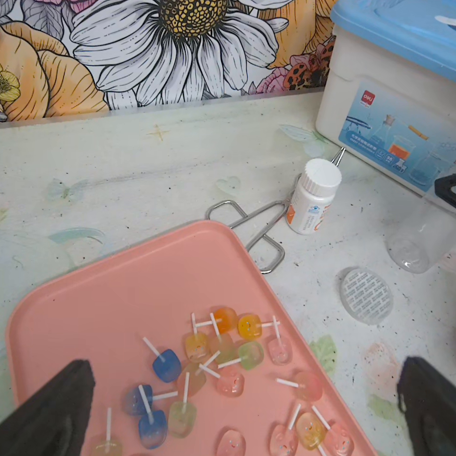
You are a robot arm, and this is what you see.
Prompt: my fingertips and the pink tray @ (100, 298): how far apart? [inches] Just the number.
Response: 10.3

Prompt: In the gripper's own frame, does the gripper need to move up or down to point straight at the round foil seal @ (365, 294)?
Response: down

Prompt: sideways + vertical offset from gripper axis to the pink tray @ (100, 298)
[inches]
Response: 5.7 left, 5.2 down

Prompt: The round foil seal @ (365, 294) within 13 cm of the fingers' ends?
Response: No.

